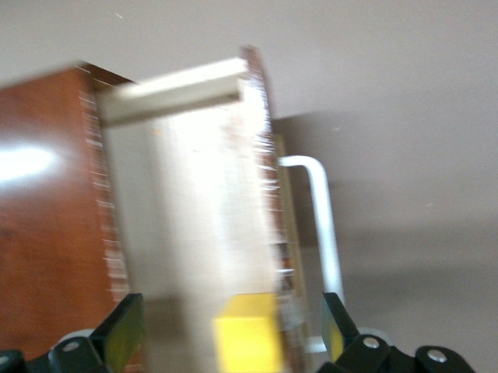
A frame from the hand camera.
Operator: Determine the lateral and vertical displacement of the end effector required to align it with the yellow block in the gripper's frame.
Robot: right by 0.008 m and down by 0.055 m
Operator: How far should the end effector advance along its axis to be level with the yellow block?
Robot: about 0.054 m
